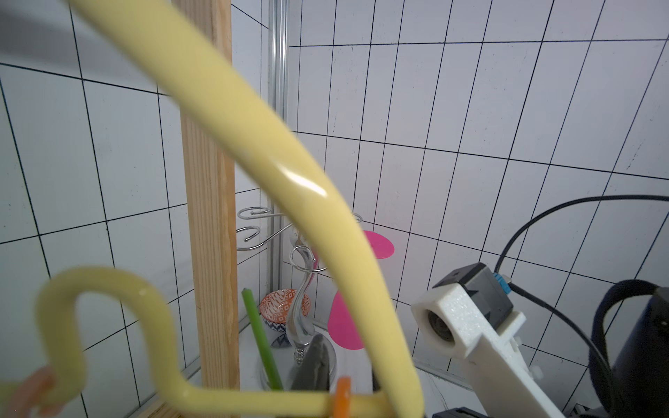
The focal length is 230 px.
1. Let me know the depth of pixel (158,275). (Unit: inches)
14.8 in.
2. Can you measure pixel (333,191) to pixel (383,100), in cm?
47.9 cm.
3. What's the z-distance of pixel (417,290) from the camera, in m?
0.530 m.
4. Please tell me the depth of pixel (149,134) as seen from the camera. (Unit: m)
0.327 m.
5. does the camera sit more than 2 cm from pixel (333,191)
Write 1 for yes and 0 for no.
1
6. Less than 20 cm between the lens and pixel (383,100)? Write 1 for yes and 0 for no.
0
